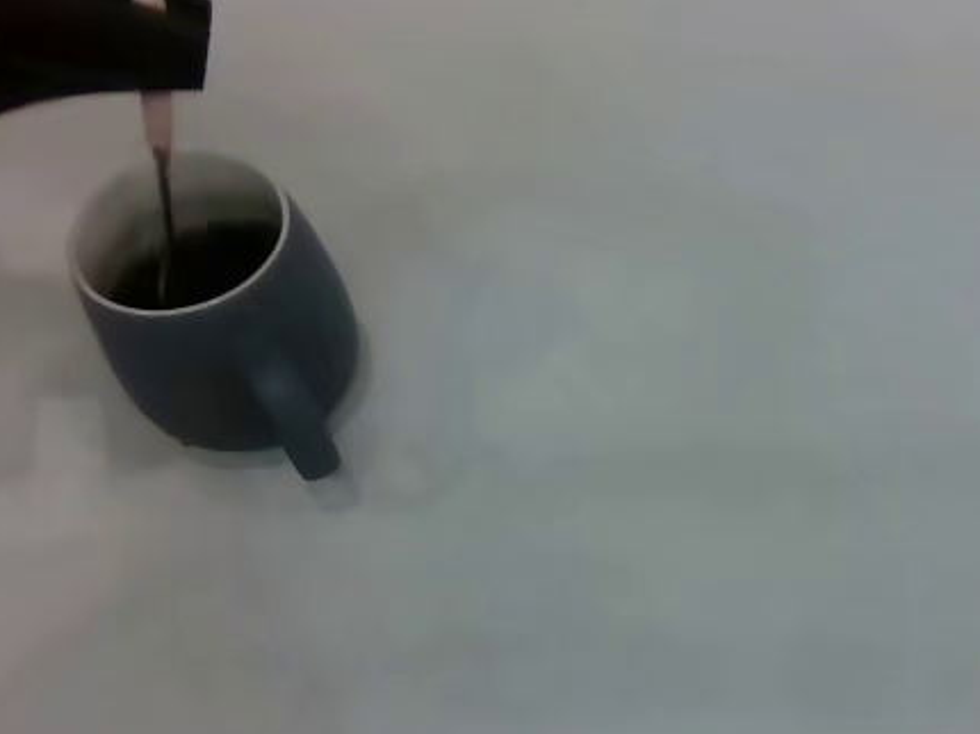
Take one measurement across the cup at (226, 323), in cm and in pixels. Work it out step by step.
True span ≈ 9.3 cm
Edges: (117, 378), (335, 269)
Apparent span = √((335 − 117)² + (378 − 269)²) = 244 px
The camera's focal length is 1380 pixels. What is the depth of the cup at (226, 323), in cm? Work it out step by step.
Distance = focal length × true span ÷ apparent span = 1380 × 9.3 ÷ 244 = 52.6 cm
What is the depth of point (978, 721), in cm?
50.9
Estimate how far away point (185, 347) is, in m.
0.509
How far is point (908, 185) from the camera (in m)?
0.637
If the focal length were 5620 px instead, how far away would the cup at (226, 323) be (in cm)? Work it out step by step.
Distance = focal length × true span ÷ apparent span = 5620 × 9.3 ÷ 244 = 214.2 cm
